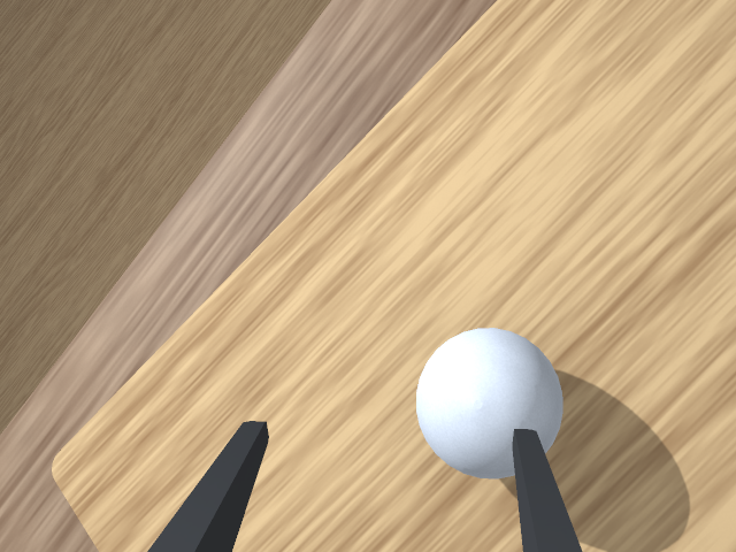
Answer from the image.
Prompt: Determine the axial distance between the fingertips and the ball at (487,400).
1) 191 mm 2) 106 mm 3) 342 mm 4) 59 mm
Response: 4

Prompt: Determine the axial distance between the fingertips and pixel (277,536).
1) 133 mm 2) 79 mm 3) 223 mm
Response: 2

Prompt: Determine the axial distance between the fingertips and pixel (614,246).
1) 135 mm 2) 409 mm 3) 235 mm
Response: 1

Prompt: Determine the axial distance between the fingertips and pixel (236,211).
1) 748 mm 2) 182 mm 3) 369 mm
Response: 2

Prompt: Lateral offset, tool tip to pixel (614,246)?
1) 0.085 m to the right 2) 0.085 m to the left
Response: 1

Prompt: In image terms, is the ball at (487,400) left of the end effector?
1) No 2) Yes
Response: 1

